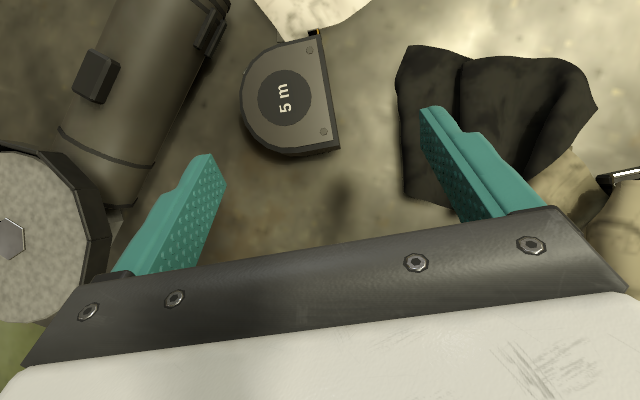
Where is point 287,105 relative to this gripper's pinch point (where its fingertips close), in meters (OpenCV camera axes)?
(-0.021, -0.044, 0.072)

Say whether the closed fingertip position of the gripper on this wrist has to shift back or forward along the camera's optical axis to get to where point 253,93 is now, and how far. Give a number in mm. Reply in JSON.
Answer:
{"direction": "forward", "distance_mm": 75}

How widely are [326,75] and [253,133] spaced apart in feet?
0.222

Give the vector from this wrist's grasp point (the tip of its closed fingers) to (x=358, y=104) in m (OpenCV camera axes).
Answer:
(0.033, -0.052, 0.097)

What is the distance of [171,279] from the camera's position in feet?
0.231

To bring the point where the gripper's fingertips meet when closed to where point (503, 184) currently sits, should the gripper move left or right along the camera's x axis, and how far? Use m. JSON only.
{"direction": "right", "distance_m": 0.054}

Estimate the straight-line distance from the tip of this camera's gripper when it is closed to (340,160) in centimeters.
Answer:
10.3

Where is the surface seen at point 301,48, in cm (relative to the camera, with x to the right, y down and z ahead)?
(-1.3, -10.8, 22.0)

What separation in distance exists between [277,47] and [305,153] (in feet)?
0.258

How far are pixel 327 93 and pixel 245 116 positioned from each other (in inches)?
2.48

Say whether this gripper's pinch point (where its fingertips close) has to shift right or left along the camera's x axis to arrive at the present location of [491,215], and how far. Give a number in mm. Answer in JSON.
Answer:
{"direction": "right", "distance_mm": 47}

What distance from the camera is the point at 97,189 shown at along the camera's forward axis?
8.08 inches

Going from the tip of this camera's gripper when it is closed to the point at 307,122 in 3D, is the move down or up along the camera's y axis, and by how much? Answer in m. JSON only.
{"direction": "up", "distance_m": 0.031}

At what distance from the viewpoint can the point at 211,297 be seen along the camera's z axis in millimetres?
64

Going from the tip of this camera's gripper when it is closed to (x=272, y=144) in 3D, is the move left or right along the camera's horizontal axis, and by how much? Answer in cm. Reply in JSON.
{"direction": "left", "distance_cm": 3.2}

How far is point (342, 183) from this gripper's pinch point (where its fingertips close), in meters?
0.105

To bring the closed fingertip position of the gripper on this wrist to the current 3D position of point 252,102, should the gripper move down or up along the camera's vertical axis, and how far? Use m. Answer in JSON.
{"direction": "up", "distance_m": 0.047}

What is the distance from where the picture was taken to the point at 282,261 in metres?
0.067

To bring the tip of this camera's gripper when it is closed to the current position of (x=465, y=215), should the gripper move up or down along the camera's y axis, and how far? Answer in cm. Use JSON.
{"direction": "down", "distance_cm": 2.9}

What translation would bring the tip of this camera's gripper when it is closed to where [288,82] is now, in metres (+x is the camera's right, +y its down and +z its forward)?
(-0.020, -0.060, 0.071)
